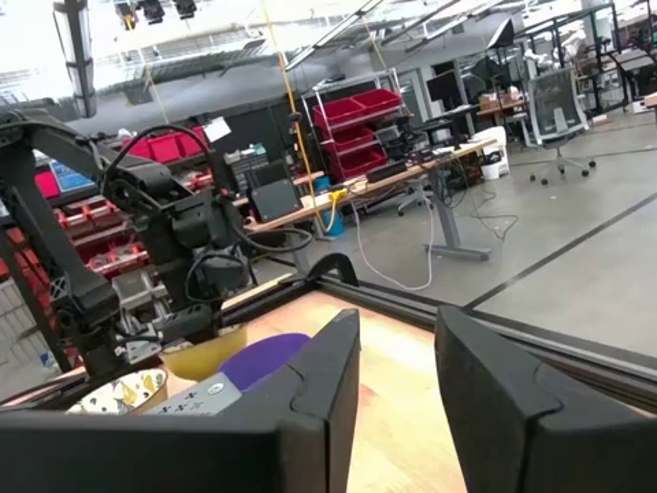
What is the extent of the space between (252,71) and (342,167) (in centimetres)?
168.1

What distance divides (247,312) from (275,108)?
4.420 metres

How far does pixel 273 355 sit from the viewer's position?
52.4cm

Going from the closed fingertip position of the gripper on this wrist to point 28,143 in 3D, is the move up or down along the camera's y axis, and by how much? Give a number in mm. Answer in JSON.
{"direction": "up", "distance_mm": 157}

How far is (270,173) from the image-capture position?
8.161 ft

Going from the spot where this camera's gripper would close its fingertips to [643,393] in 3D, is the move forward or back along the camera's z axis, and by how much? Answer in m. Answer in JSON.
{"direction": "forward", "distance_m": 0.200}

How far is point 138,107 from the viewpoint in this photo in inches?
198.11

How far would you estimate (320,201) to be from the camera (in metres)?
2.551

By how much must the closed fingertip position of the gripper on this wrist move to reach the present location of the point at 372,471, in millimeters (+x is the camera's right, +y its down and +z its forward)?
(19, 157, 232)

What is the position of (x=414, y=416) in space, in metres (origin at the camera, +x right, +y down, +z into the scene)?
(0.076, 0.151, 0.385)

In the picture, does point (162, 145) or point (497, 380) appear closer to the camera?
point (497, 380)

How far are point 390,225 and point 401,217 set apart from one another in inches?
8.05

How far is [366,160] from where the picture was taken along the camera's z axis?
4.687 m

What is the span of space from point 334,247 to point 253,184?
2069mm

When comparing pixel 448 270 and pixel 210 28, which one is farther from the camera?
pixel 210 28

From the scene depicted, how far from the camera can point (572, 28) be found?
4.874 metres

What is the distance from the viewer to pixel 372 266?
3.628 metres

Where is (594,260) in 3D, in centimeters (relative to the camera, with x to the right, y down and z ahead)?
(154.3, 8.3, 245.7)

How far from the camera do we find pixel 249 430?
3.5 cm

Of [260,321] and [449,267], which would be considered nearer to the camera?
[260,321]

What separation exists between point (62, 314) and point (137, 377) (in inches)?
6.23

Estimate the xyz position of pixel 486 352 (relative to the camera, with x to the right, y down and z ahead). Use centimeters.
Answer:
(2.8, 1.9, 7.6)

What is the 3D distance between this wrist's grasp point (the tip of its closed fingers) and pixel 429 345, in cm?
41.8

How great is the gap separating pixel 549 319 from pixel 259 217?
1.601 meters

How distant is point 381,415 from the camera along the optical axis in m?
0.403

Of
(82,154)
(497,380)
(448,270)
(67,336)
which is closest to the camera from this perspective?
(497,380)

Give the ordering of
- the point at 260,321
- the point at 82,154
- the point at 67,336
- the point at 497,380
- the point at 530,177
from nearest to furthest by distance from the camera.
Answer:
1. the point at 497,380
2. the point at 82,154
3. the point at 67,336
4. the point at 260,321
5. the point at 530,177
